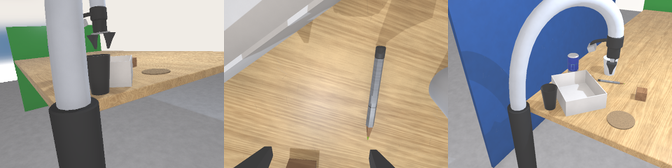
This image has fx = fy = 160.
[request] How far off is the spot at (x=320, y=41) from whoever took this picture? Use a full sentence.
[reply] The z-distance from the camera to the spot at (x=320, y=41) is 17.6 cm.
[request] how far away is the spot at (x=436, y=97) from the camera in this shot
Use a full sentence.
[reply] The picture puts the spot at (x=436, y=97) at a depth of 17.5 cm.
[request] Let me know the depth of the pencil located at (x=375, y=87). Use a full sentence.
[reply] The distance from the camera to the pencil located at (x=375, y=87) comes out to 18.5 cm.
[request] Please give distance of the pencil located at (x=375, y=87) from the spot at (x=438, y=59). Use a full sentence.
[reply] Taking depth into account, the pencil located at (x=375, y=87) and the spot at (x=438, y=59) are 7.9 cm apart.
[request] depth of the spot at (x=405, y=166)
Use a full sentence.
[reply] The spot at (x=405, y=166) lies at roughly 24.6 cm from the camera.
